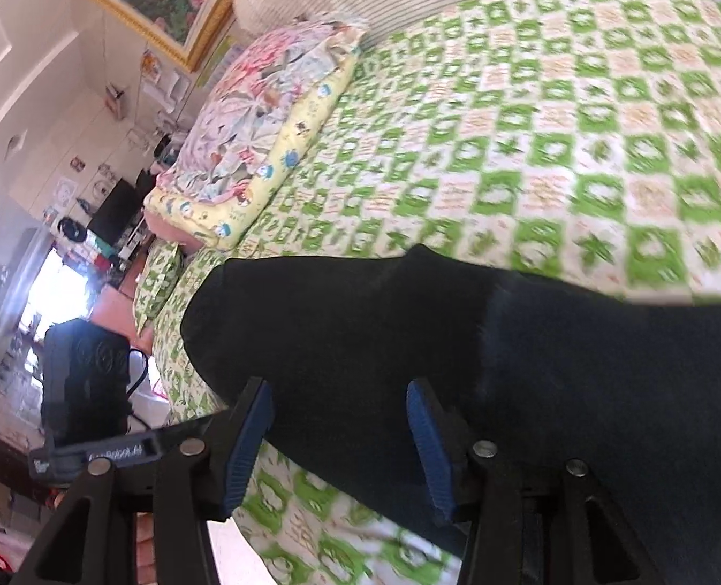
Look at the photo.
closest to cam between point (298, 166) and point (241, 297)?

Point (241, 297).

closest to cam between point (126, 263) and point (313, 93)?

Point (313, 93).

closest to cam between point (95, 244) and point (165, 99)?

Point (165, 99).

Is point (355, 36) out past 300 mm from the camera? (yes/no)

Yes.

